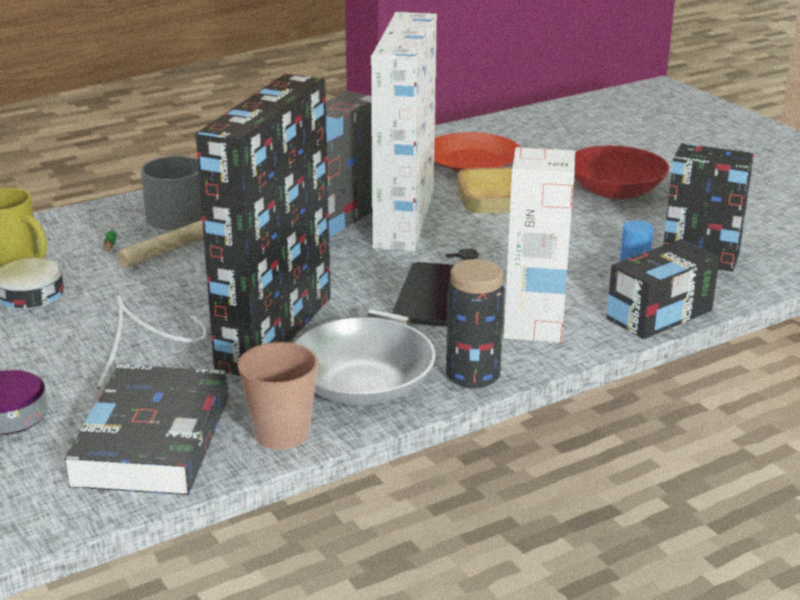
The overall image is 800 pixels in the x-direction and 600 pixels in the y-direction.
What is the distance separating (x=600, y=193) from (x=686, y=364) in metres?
1.01

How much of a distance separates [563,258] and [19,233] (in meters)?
0.71

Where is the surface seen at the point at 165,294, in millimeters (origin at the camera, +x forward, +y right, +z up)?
(1639, -303, 7)

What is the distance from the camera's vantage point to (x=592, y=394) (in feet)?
8.81

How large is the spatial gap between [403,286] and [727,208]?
438 mm

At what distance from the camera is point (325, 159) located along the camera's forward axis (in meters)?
1.53

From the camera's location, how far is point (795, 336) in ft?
9.53

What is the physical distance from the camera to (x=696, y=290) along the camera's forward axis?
156.6 cm

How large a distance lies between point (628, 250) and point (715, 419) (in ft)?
3.36

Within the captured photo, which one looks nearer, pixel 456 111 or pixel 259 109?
pixel 259 109

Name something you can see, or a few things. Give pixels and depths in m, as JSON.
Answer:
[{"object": "cup", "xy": [279, 401], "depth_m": 1.296}, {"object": "jar", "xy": [475, 323], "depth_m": 1.395}]

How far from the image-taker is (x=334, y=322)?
58.79 inches

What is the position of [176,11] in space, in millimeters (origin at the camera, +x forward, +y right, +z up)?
(4518, -797, 1028)

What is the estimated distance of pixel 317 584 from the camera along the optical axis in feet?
7.08

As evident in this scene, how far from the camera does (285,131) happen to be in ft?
4.64

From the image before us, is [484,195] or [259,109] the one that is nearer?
[259,109]

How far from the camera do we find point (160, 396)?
1361 mm
